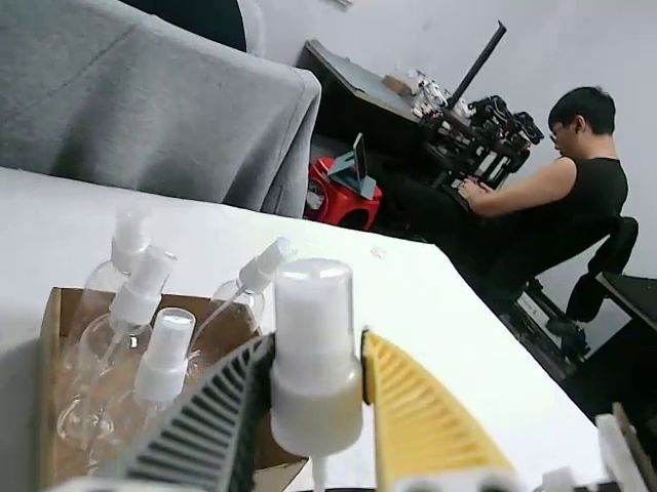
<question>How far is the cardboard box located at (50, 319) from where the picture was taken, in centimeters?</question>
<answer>31 centimeters</answer>
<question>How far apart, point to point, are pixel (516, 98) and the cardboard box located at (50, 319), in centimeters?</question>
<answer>255 centimeters</answer>
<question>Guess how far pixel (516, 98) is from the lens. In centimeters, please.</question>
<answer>243 centimeters</answer>
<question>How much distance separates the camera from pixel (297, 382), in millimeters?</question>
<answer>108 millimeters</answer>
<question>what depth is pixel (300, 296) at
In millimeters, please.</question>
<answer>107 millimeters</answer>
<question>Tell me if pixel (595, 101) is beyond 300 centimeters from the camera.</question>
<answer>no</answer>
